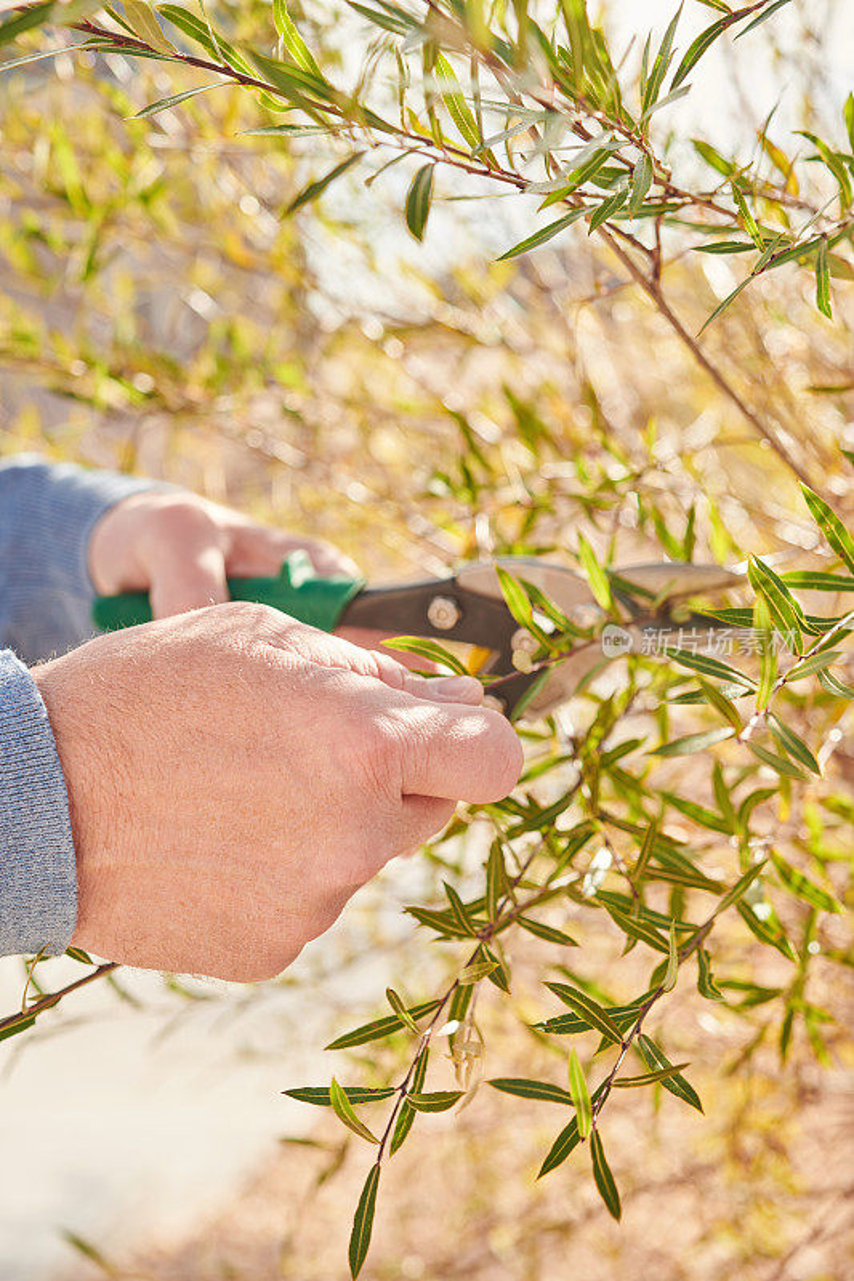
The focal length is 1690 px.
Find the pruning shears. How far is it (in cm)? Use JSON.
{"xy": [473, 614], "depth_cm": 53.8}
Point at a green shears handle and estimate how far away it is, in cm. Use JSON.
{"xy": [258, 590], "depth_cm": 55.2}
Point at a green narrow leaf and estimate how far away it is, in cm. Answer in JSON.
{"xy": [378, 1028], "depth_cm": 42.0}
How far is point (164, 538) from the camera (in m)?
0.551
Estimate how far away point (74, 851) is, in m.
0.392
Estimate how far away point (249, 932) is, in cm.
40.2
